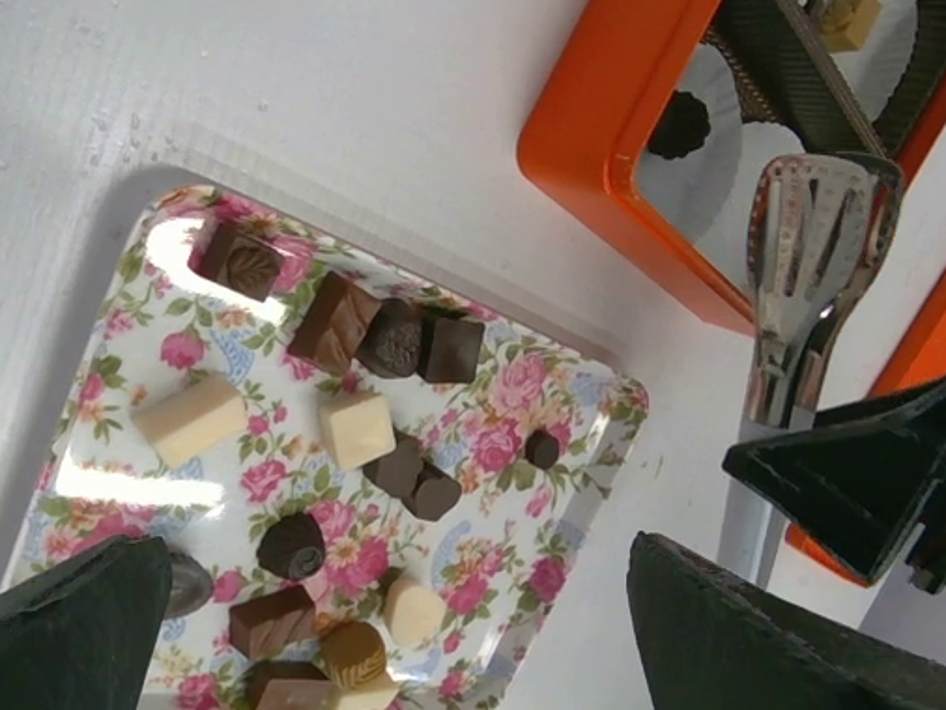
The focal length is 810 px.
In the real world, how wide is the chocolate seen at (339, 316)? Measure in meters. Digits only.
0.023

